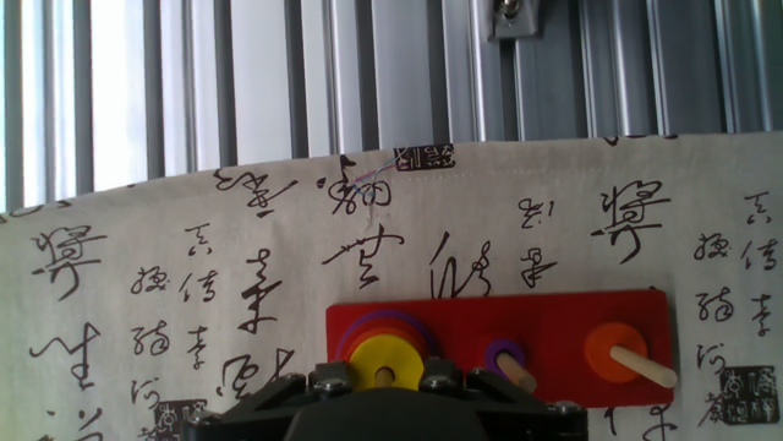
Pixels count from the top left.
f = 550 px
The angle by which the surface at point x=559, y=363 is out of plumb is 88 degrees.
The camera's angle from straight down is 4 degrees.
